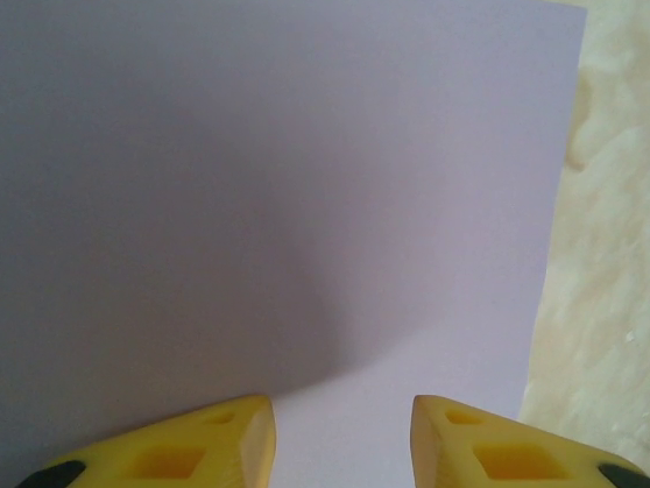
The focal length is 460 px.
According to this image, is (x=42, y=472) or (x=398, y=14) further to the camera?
(x=398, y=14)

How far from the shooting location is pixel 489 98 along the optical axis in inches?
4.09

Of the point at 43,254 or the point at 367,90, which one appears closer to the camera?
the point at 43,254

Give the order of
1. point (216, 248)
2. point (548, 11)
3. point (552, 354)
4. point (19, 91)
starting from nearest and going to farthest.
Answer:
point (19, 91) → point (216, 248) → point (548, 11) → point (552, 354)

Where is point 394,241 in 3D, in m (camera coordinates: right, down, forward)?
(0.015, 0.000, 0.099)

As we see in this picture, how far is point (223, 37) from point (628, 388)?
0.786 ft

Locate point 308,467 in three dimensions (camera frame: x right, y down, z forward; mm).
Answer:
(-4, 51, 104)

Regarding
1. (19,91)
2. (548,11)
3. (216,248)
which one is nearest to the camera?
(19,91)

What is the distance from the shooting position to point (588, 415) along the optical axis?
194mm

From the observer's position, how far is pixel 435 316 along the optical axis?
114 millimetres

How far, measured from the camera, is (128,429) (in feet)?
0.251

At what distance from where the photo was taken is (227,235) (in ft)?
0.254

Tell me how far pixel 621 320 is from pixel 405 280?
134 millimetres

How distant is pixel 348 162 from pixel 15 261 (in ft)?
0.182

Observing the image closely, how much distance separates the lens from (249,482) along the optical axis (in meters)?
0.077

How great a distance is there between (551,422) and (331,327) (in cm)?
12.7

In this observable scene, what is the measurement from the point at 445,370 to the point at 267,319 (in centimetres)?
6.1

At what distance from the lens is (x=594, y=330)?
0.172 meters

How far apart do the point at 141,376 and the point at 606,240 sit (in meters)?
0.154

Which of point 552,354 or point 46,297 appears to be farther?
point 552,354

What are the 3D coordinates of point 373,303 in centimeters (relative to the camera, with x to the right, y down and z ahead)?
(1.1, 1.3, 10.1)

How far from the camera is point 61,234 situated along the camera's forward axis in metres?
0.063

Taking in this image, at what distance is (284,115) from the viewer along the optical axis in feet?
0.253
